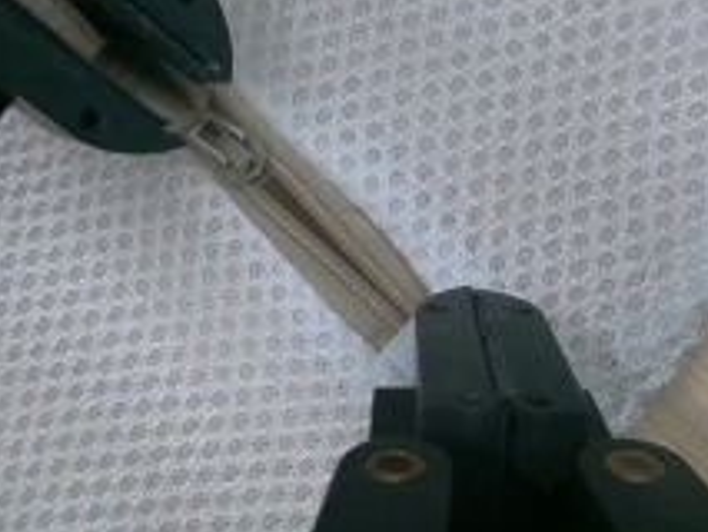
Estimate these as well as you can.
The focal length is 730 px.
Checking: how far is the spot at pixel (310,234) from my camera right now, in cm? 11.9 centimetres
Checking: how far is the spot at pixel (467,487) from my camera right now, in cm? 6.9 centimetres
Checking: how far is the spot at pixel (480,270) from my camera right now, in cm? 10.7 centimetres
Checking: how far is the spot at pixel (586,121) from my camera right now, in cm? 11.1 centimetres
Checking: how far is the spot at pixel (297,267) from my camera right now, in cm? 11.9 centimetres
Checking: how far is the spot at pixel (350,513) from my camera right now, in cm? 5.8 centimetres
